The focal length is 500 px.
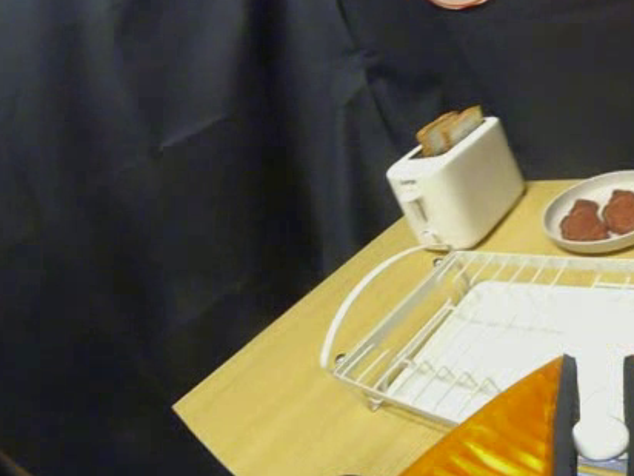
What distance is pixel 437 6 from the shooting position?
0.864m

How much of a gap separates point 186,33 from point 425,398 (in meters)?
0.959

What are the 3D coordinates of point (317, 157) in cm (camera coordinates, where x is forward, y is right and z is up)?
(118.8, -0.1, 20.8)

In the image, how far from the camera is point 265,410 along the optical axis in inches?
24.23

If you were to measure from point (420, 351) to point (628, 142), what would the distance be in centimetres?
52.7

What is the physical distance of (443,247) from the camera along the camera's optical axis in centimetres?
72.2

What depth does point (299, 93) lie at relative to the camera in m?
1.151

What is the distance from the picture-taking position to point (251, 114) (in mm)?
1127

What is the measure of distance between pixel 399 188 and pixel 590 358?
38.7cm

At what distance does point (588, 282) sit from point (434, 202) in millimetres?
251

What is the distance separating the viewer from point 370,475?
0.435 m

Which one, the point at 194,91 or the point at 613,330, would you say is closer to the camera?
the point at 613,330

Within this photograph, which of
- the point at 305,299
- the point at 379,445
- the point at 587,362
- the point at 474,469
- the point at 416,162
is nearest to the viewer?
the point at 474,469

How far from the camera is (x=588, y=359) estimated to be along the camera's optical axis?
0.405 metres

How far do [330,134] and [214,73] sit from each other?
0.320 meters

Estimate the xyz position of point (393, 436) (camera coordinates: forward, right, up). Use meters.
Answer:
(0.464, 0.050, -0.220)

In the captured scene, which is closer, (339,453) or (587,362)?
(587,362)

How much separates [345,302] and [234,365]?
21.9cm

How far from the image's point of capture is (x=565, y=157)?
2.688 ft

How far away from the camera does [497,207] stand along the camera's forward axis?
73.2 cm

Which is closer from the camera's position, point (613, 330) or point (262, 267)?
point (613, 330)

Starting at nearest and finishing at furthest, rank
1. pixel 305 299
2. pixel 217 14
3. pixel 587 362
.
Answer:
pixel 587 362, pixel 305 299, pixel 217 14

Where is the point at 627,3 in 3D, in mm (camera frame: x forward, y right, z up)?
(552, 420, 395)
